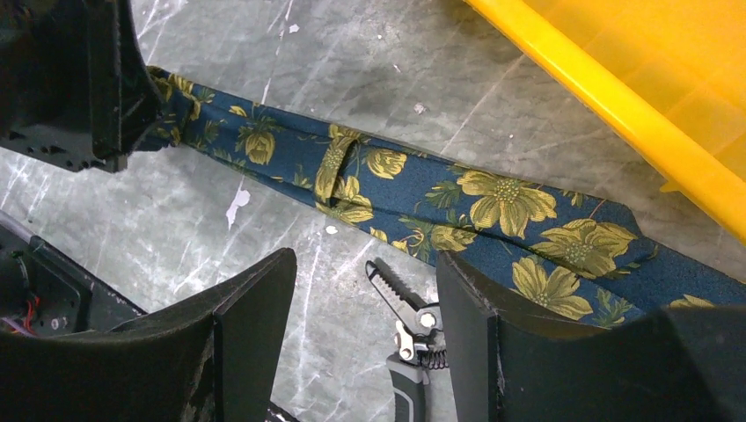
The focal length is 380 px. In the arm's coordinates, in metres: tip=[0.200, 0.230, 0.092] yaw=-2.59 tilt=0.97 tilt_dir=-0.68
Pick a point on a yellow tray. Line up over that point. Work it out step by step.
Yellow tray: pixel (646, 56)
Spot straight below the gripper: (424, 246)
Offset right in the image ≈ 0.107 m
Offset up in the image ≈ 0.093 m
Image right, in the arm's axes = (cos(yaw), sin(yaw)) = (cos(-2.59), sin(-2.59)) = (-0.852, -0.524)
Image up, in the arm's axes = (-sin(yaw), cos(yaw)) = (0.524, -0.852)
Move = offset right * image right + offset up * image up = 0.107 * (-0.852, -0.524) + 0.093 * (0.524, -0.852) = (-0.042, -0.135) m
Target = tip + move = (0.200, 0.230) + (-0.042, -0.135) = (0.158, 0.095) m
Distance to move = sqrt((-0.042)^2 + (-0.135)^2) = 0.141 m
Lined up to begin with (within 0.02 m)? 0.141 >= 0.02, so no
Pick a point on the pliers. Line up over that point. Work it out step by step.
Pliers: pixel (420, 355)
Spot straight below the gripper: (424, 246)
Offset right in the image ≈ -0.005 m
Offset up in the image ≈ -0.064 m
Image right, in the arm's axes = (cos(yaw), sin(yaw)) = (cos(-2.59), sin(-2.59)) = (-0.852, -0.524)
Image up, in the arm's axes = (-sin(yaw), cos(yaw)) = (0.524, -0.852)
Move = offset right * image right + offset up * image up = -0.005 * (-0.852, -0.524) + (-0.064) * (0.524, -0.852) = (-0.029, 0.057) m
Target = tip + move = (0.200, 0.230) + (-0.029, 0.057) = (0.171, 0.287) m
Distance to move = sqrt((-0.029)^2 + 0.057^2) = 0.064 m
Lined up to begin with (within 0.02 m)? 0.064 >= 0.02, so no
